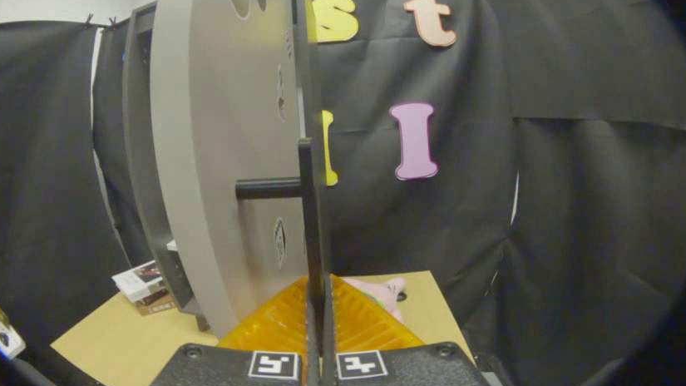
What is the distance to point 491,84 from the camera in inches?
33.36

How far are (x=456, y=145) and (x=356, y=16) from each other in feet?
2.253

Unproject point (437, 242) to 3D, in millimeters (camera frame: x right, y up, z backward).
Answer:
(396, -239, -1051)

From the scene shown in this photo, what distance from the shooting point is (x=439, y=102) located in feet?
2.900

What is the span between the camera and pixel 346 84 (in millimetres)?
891

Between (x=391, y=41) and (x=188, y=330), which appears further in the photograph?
(x=391, y=41)

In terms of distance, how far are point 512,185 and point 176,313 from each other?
134.1 centimetres

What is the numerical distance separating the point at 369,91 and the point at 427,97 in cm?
21.7

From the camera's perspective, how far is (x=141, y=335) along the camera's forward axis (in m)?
0.484

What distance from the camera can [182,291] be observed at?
0.547 m

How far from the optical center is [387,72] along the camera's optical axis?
86.8 cm

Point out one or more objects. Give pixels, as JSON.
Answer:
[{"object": "tan table", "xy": [124, 348]}, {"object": "pink shoe", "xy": [388, 292]}, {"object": "grey shoe cabinet door", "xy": [217, 144]}, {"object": "short post", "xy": [267, 187]}]

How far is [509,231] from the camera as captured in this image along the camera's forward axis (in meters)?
1.012

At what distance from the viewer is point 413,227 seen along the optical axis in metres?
1.038

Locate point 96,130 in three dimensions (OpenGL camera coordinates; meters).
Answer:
(-1.097, 0.297, -0.773)

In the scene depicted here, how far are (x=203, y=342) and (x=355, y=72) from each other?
1.107 meters

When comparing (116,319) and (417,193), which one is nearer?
(116,319)
